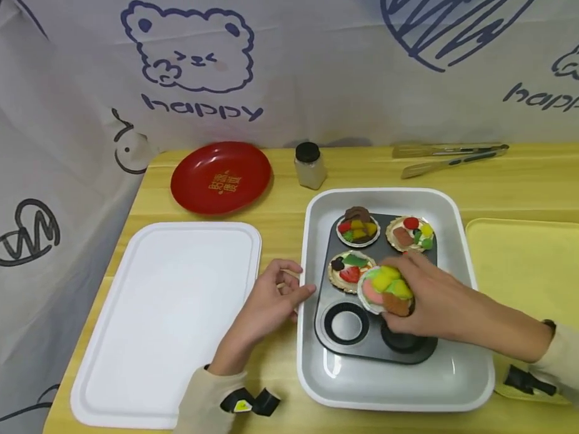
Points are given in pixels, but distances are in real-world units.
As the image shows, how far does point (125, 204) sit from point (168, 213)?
111mm

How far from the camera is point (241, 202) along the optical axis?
0.650m

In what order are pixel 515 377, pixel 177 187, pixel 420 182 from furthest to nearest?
pixel 177 187 → pixel 420 182 → pixel 515 377

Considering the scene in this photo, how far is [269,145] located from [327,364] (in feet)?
1.588

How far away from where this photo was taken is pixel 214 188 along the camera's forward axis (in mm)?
669

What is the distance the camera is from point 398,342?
0.467m

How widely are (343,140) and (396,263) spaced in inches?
16.08

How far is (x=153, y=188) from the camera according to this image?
69.9 centimetres

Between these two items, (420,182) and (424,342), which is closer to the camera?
(424,342)

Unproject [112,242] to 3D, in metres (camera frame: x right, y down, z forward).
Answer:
(-0.353, 0.056, 0.677)

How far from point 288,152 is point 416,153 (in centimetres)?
26.9

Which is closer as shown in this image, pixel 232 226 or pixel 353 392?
pixel 353 392

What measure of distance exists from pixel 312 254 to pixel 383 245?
123mm

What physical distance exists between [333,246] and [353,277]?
8.7 centimetres

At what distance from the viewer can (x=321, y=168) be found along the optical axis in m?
0.622

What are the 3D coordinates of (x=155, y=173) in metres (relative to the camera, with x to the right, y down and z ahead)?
(-0.287, -0.105, 0.719)

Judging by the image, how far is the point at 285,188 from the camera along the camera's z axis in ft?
2.150

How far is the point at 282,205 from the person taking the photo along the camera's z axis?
0.644 m

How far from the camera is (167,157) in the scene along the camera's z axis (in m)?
0.738

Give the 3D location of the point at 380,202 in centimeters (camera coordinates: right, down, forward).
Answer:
(16.7, -3.0, 56.0)

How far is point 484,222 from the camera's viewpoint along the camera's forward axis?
52.8 centimetres

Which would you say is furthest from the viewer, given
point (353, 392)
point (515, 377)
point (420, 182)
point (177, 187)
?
point (177, 187)

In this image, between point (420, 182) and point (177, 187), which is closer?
point (420, 182)
